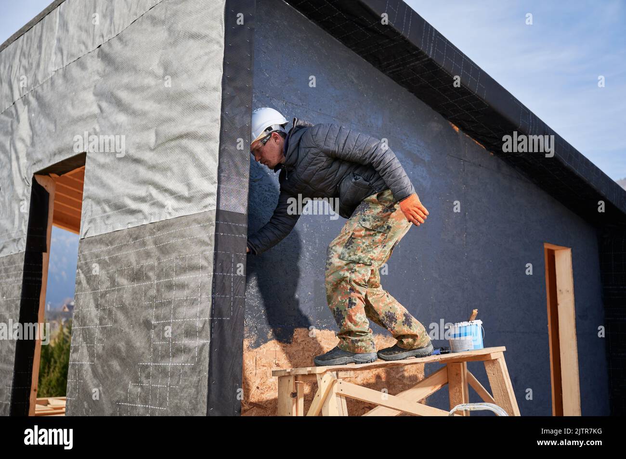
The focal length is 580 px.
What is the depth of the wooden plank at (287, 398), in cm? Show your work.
Edge pixels: (287, 375), (285, 415)
Actual size ≈ 23.0 cm
Size in the image = sqrt((287 - 285)^2 + (415 - 375)^2) = 40 px
Depth = focal length * actual size / size in the image = 580 * 23.0 / 40 = 333.5 cm
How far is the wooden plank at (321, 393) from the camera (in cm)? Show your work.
Edge pixels: (327, 371), (316, 415)
Actual size ≈ 23.8 cm
Size in the image = sqrt((327 - 316)^2 + (415 - 371)^2) = 45 px
Depth = focal length * actual size / size in the image = 580 * 23.8 / 45 = 306.8 cm
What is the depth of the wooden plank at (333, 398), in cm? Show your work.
Edge pixels: (336, 380), (336, 416)
Actual size ≈ 18.6 cm
Size in the image = 416 - 380 = 36 px
Depth = focal length * actual size / size in the image = 580 * 18.6 / 36 = 299.7 cm
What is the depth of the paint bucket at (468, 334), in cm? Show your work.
Edge pixels: (448, 336), (483, 336)
Actual size ≈ 22.6 cm
Size in the image = 483 - 448 = 35 px
Depth = focal length * actual size / size in the image = 580 * 22.6 / 35 = 374.5 cm
